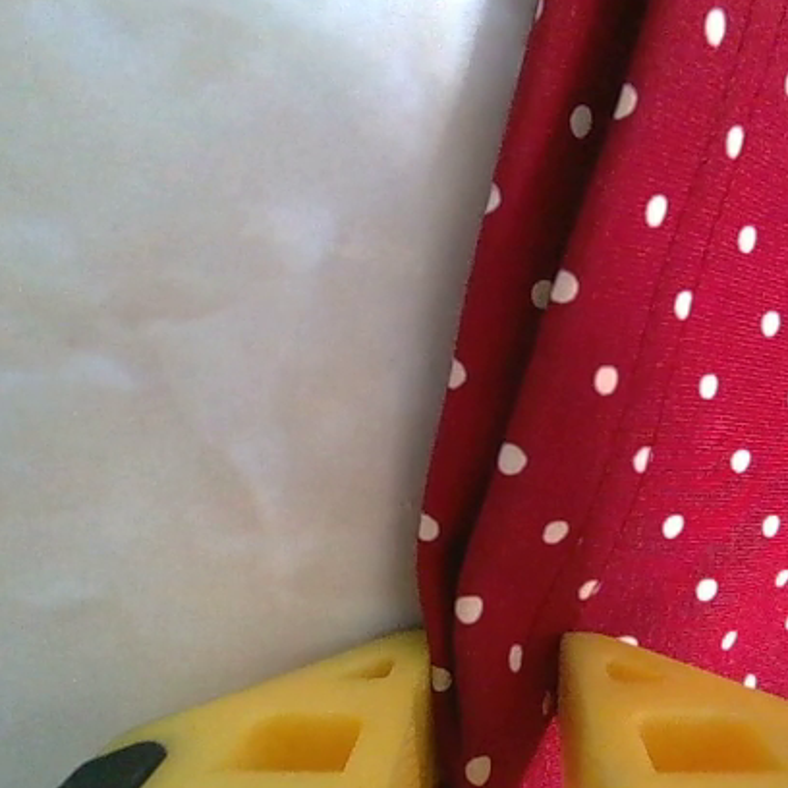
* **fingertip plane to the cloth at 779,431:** 18mm
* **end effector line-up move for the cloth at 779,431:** right 36mm, then up 24mm
